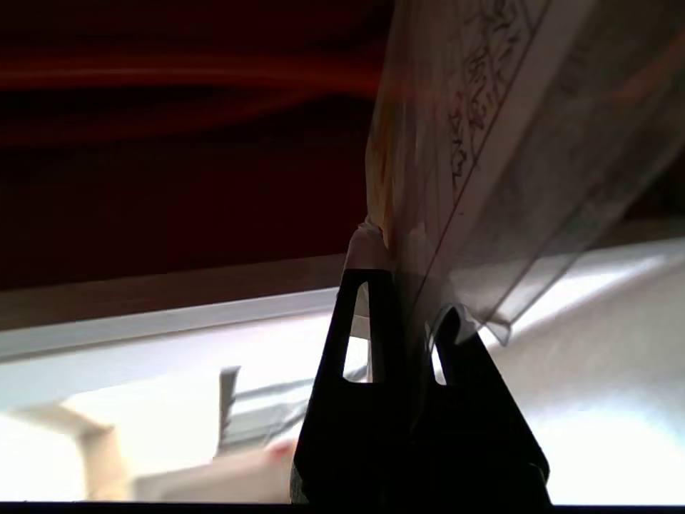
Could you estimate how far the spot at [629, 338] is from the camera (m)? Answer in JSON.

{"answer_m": 1.489}

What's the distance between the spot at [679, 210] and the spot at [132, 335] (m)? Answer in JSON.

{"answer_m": 0.383}

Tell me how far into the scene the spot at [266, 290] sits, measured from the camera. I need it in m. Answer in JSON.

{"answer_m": 0.236}

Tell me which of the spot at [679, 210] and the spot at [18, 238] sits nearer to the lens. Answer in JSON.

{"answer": "spot at [18, 238]"}

